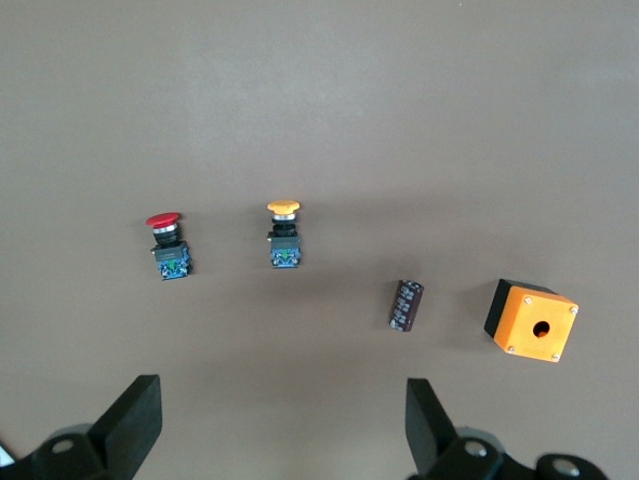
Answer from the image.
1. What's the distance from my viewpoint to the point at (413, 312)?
Approximately 0.535m.
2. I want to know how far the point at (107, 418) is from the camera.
Depth: 0.118m.
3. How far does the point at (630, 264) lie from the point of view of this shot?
0.558m.
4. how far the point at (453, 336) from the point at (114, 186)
The distance is about 0.483m.
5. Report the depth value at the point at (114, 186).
I'd say 0.510m.
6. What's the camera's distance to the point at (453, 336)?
Approximately 0.573m.
